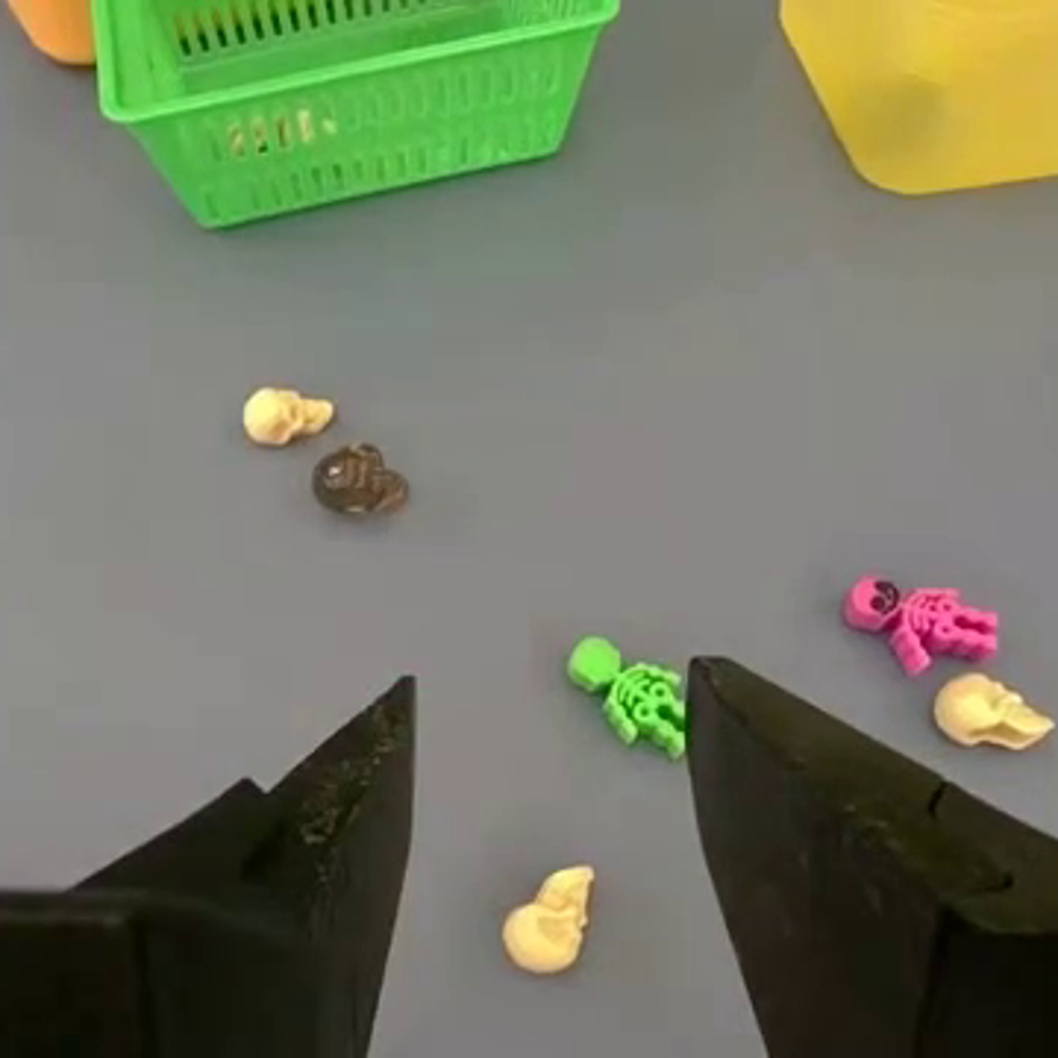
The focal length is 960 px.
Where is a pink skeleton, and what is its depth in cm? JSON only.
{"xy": [933, 621], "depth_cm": 22.6}
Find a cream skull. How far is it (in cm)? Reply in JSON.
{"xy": [983, 715], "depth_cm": 21.2}
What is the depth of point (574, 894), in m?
0.20
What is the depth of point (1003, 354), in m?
0.27
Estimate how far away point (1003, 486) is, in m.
0.25
